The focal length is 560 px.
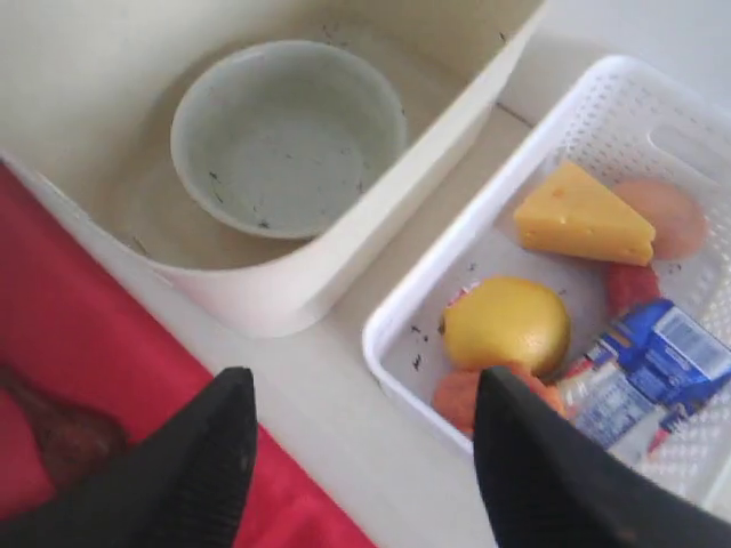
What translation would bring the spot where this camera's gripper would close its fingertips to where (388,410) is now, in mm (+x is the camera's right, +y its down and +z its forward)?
(14, 55, 188)

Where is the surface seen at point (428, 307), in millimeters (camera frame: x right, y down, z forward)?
(37, 32, 324)

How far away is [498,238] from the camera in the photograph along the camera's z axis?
34.3cm

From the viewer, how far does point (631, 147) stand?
0.326m

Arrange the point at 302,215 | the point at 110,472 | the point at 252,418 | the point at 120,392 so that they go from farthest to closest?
the point at 302,215 > the point at 120,392 > the point at 252,418 > the point at 110,472

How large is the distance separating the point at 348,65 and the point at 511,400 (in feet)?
0.965

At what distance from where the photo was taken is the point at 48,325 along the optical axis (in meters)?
0.316

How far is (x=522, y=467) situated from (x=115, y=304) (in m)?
0.283

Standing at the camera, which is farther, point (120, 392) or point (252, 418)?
point (120, 392)

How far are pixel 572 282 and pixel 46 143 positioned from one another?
0.969ft

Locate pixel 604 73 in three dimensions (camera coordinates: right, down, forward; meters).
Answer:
(0.125, -0.092, 0.294)

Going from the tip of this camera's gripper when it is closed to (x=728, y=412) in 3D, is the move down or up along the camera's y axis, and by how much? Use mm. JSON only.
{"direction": "down", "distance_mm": 35}

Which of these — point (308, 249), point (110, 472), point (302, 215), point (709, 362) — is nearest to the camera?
point (110, 472)

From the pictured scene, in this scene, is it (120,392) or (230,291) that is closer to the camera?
(230,291)

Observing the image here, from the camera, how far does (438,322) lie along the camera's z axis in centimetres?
32.2

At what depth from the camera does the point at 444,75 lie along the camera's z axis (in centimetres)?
37.9

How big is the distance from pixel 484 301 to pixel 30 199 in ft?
0.906

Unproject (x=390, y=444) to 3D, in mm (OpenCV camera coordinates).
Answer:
(14, 103, 302)

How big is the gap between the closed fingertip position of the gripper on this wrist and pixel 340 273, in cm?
15.5

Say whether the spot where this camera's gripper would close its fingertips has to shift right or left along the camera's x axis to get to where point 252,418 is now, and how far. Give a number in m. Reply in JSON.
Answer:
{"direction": "left", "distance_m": 0.022}

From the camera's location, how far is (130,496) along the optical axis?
0.071m

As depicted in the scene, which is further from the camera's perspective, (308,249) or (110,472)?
(308,249)

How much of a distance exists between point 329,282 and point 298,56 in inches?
6.43

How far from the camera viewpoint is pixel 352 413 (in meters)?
0.307

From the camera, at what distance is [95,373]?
0.307m

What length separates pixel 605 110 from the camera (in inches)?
12.50
